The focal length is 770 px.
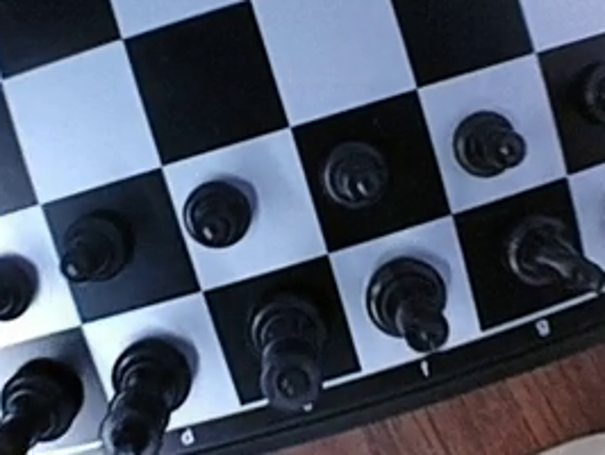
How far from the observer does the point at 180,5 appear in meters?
0.173

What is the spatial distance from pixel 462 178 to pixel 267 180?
0.155 ft

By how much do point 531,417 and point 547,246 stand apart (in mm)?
68

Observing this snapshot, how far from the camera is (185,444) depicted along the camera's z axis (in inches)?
7.57

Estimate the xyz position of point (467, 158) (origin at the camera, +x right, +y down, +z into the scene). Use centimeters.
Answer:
(3.9, -1.6, 17.7)

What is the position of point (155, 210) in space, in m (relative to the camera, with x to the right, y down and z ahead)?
(-0.035, -0.004, 0.181)

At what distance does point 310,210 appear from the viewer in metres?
0.183

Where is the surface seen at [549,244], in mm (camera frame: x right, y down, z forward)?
(56, 4, 171)

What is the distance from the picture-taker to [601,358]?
8.40 inches

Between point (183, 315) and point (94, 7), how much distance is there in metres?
0.077

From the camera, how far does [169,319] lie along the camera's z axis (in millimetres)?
186

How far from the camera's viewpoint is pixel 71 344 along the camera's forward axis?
186mm

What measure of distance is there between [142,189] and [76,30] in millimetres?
41

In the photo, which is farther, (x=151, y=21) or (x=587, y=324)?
(x=587, y=324)

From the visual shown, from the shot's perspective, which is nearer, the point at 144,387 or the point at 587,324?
the point at 144,387

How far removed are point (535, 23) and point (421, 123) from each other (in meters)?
0.038

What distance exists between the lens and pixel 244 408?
0.191 metres

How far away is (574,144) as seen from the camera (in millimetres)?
185

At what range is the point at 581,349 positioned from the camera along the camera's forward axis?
195 millimetres

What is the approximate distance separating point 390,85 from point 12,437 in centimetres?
11.9
